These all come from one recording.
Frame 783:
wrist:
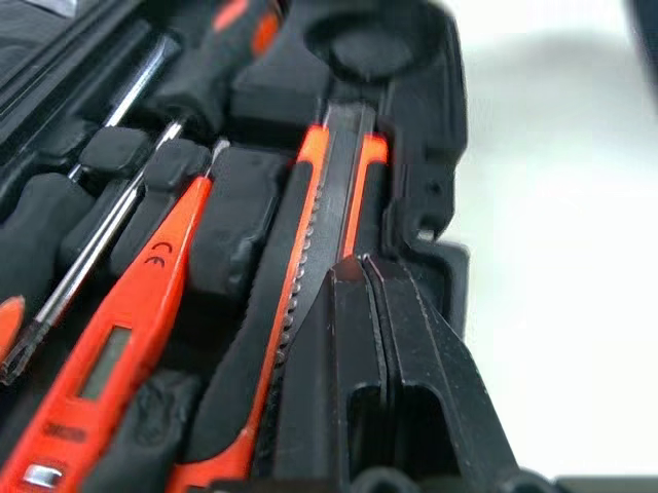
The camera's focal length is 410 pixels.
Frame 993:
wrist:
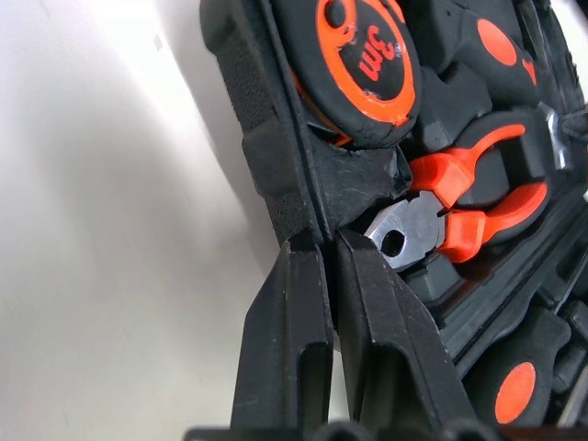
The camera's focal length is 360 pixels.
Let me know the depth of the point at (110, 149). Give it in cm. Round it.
10 centimeters
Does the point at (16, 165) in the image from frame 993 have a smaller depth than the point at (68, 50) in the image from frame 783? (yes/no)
yes
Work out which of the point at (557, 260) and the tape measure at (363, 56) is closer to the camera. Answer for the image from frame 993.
the tape measure at (363, 56)
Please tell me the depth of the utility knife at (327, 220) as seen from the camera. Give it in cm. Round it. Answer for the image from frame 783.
12 centimeters
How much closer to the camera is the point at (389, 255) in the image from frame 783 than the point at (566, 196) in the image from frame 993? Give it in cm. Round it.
6 centimeters
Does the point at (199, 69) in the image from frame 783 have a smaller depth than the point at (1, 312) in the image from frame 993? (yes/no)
no
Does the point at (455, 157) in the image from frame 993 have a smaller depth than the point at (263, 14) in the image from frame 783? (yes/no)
yes
